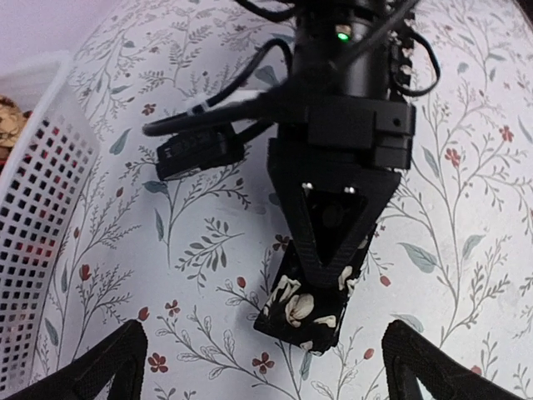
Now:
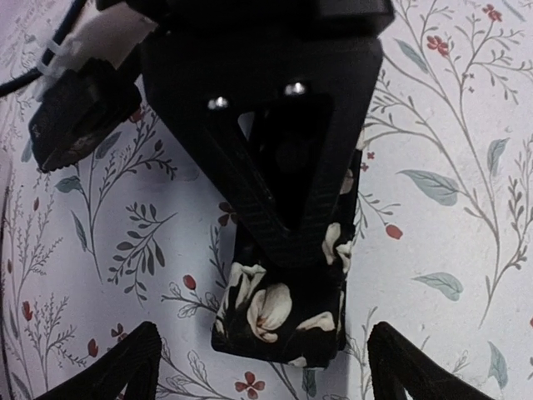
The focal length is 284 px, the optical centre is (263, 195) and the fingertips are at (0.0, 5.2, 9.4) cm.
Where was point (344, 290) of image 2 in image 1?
[345, 307]
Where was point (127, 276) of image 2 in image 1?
[192, 267]
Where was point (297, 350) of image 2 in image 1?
[310, 336]
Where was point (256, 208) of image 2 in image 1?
[308, 246]
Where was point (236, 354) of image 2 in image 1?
[267, 333]
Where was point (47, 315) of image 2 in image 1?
[106, 280]
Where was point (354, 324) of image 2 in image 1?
[344, 334]
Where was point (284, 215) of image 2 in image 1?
[321, 252]
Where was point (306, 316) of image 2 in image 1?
[320, 315]
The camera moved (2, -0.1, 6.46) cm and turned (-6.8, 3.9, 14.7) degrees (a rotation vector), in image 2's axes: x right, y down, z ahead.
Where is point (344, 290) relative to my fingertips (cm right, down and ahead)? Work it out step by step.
In image 1: (345, 307)
Lens distortion: too large to triangulate
Estimated depth ≈ 9.6 cm
Right of the camera ≈ 2.9 cm
Down from the camera ≈ 3.4 cm
From the fingertips = (right, down, depth) − fingertips = (2.9, 3.4, 9.6) − (0.0, 5.2, 9.4) = (2.9, -1.8, 0.2) cm
Between the fingers? maybe
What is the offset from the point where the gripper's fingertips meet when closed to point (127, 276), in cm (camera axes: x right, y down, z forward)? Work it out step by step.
In image 1: (192, 267)
Lens distortion: too large to triangulate
Estimated depth ≈ 13.6 cm
Right of the camera ≈ -7.3 cm
Down from the camera ≈ 4.3 cm
From the fingertips = (right, down, depth) − fingertips = (-7.3, 4.3, 13.6) − (0.0, 5.2, 9.4) = (-7.3, -0.9, 4.2) cm
Between the fingers? no
